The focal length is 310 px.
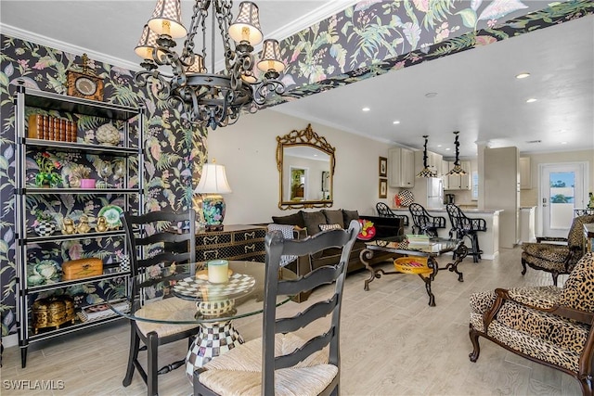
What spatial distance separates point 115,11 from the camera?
2260 mm

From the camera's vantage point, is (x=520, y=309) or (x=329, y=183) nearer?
(x=520, y=309)

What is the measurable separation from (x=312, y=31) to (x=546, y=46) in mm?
2158

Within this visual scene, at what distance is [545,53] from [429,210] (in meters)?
3.91

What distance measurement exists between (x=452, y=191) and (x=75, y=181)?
1053cm

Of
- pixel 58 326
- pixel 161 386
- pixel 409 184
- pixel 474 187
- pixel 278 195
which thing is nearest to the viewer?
pixel 161 386

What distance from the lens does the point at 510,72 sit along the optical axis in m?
3.29

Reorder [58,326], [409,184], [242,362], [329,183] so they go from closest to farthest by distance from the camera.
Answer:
[242,362]
[58,326]
[329,183]
[409,184]

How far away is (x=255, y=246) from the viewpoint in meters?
3.58

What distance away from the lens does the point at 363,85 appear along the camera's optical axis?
3746 mm

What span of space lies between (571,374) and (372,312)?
166 centimetres

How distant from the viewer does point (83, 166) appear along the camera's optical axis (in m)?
2.88

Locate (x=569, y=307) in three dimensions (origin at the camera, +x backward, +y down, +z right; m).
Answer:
(-1.72, 0.62, 1.53)

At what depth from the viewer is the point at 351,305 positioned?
341cm

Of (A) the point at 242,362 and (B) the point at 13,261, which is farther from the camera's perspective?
(B) the point at 13,261

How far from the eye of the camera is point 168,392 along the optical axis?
1.92 metres

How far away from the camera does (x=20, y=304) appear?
2275 millimetres

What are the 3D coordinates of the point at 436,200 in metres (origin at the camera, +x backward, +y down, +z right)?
(-8.45, 0.08, 3.85)

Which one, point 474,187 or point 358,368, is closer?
point 358,368

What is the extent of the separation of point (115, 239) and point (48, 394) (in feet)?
4.77

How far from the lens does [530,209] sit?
25.1 feet

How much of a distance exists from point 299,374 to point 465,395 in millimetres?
1287

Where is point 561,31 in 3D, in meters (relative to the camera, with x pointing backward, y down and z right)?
(-2.49, -1.36, 2.16)
